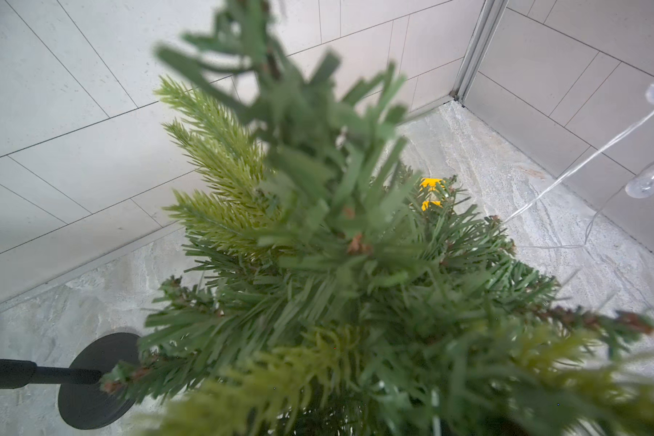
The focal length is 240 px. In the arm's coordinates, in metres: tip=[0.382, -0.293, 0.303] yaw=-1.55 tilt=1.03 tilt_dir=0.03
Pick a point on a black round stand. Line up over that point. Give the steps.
Black round stand: at (88, 409)
Going straight down, the gripper lands at: (342, 385)
Error right in the image ≈ -0.340 m
Error up in the image ≈ -0.026 m
Image right, in the arm's axes = (cos(yaw), sin(yaw)) = (cos(-1.55), sin(-1.55)) = (0.021, -1.000)
Image up, in the arm's axes = (-sin(yaw), cos(yaw)) = (1.000, 0.021)
Move = error right × image right + error up × image up = -0.340 × (0.021, -1.000) + (-0.026) × (1.000, 0.021) = (-0.033, 0.339) m
Goal = tip + move = (0.382, -0.293) + (-0.033, 0.339) = (0.349, 0.046) m
Distance to move = √((-0.033)² + 0.339²) = 0.341 m
Lined up before the move (within 0.02 m)? 0.341 ≥ 0.02, so no
